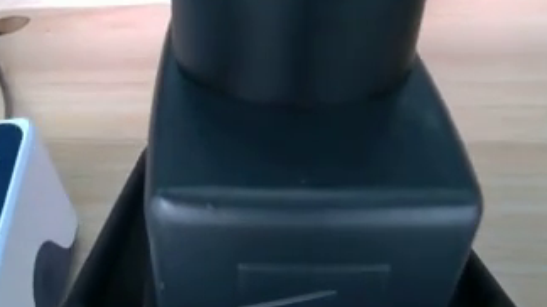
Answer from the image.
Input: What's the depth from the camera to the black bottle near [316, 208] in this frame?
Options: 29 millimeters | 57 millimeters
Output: 57 millimeters
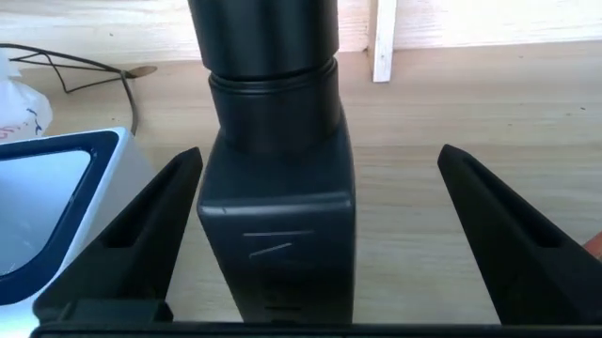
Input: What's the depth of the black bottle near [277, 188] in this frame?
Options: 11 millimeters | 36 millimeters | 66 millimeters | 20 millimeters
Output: 66 millimeters
